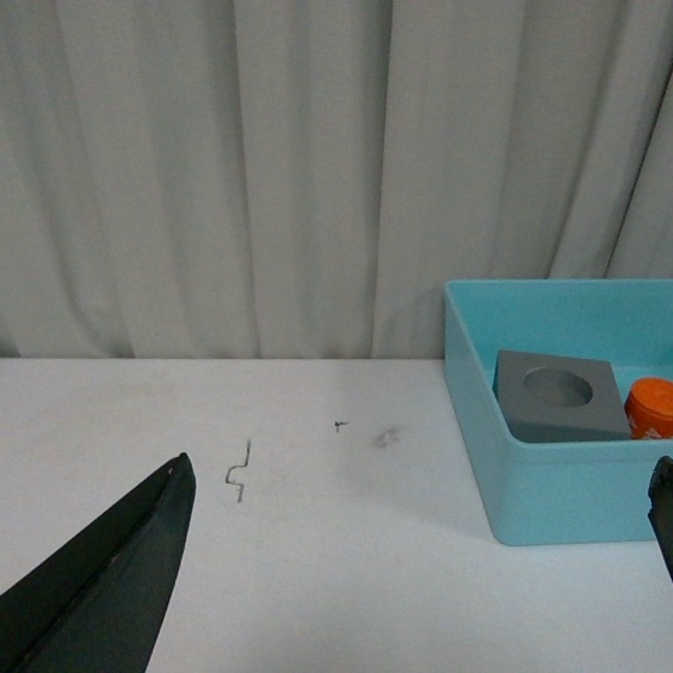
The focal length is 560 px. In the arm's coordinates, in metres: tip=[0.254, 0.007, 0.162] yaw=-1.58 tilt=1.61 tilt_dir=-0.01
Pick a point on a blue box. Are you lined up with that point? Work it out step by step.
Blue box: pixel (571, 491)
Where the gripper would land if lowered vertically: below the image
Offset right in the image ~ 0.136 m
Offset up in the image ~ 0.196 m
Image right, in the arm's axes = (cos(yaw), sin(yaw)) = (cos(-1.58), sin(-1.58)) = (-0.009, -1.000)
Image up, in the arm's axes = (-sin(yaw), cos(yaw)) = (1.000, -0.009)
Move = offset right * image right + offset up * image up = 0.136 * (-0.009, -1.000) + 0.196 * (1.000, -0.009) = (0.195, -0.138) m
Goal = tip + move = (0.254, 0.007) + (0.195, -0.138) = (0.449, -0.131) m
Length of the move = sqrt(0.195**2 + (-0.138)**2) = 0.239 m
Lined up (within 0.02 m)? 0.239 >= 0.02, so no
